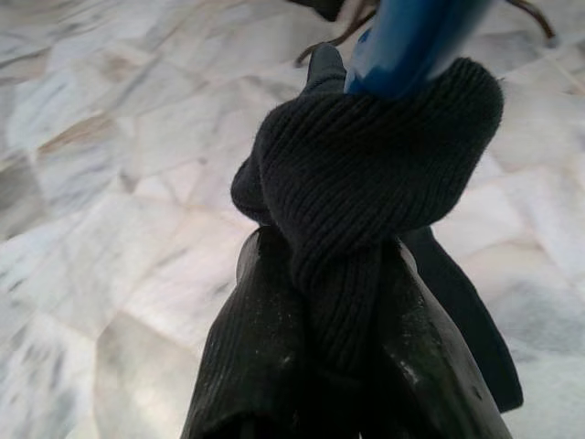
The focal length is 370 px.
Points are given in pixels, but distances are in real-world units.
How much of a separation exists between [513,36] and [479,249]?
27.34 inches

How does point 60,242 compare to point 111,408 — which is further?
point 60,242

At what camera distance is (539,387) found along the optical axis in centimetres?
62.5

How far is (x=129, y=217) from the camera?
97.8 cm

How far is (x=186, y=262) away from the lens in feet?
2.890

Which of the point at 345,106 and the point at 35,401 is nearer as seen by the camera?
the point at 345,106

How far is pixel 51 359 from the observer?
825 millimetres

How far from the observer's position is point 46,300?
900mm

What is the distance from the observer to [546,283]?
2.392 ft

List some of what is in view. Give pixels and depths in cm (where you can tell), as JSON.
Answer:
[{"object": "black knit garment", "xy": [366, 184], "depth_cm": 5.8}, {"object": "blue hanger", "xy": [410, 41]}]

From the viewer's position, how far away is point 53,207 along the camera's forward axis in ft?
3.454

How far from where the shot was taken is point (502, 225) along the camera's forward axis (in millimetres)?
806

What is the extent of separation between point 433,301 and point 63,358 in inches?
38.68

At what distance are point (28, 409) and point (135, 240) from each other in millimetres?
415

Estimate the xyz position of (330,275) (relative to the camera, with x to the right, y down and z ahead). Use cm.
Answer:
(0.5, 0.9, 5.8)

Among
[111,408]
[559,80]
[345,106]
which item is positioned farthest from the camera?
[559,80]

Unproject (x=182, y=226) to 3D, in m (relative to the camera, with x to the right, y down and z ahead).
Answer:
(-0.288, 0.019, 0.930)

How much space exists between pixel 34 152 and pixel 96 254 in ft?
1.729
